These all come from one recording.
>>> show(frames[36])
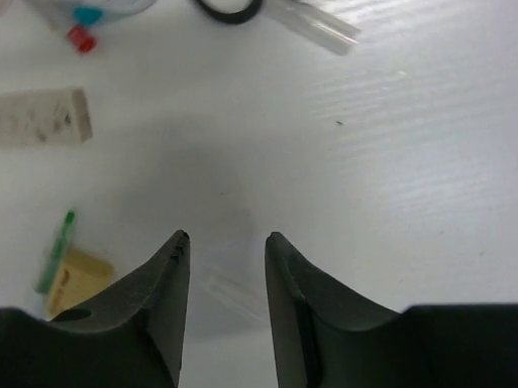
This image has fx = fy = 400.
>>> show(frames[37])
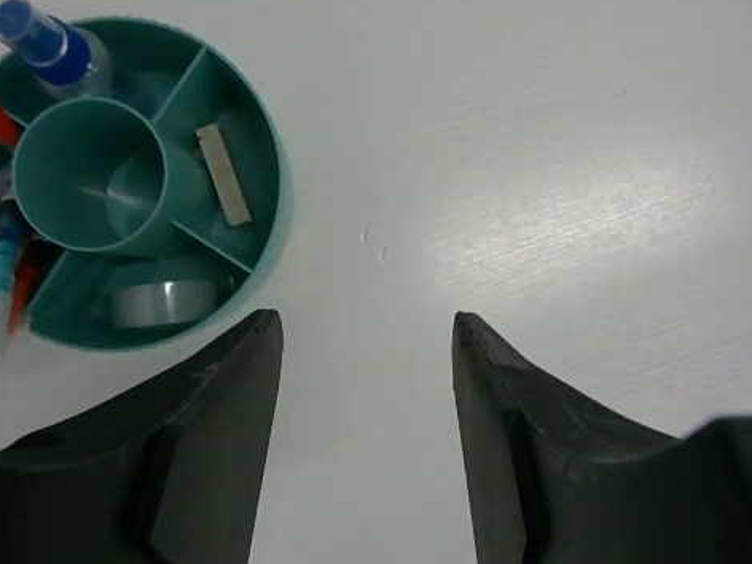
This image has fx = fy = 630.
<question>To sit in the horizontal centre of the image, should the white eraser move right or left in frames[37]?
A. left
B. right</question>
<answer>B.</answer>
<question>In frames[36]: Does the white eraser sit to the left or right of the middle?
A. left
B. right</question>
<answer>A.</answer>
